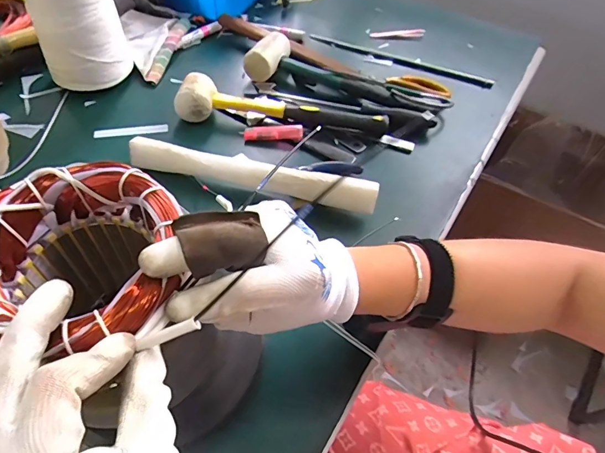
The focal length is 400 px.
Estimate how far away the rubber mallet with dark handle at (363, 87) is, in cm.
58.8
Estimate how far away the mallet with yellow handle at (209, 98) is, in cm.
55.3
